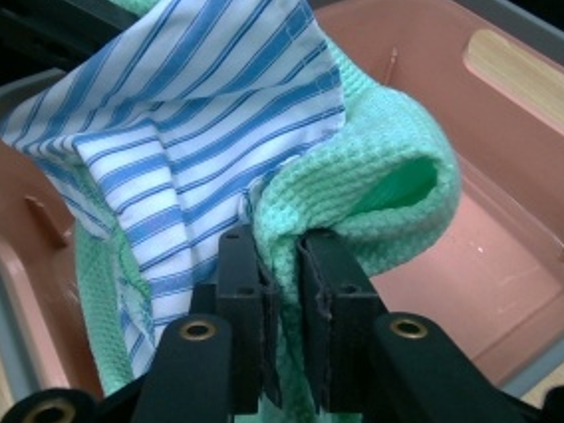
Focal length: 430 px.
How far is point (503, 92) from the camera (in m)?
0.23
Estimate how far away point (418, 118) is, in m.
0.10
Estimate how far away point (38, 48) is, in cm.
10.8
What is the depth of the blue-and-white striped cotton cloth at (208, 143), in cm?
10.6
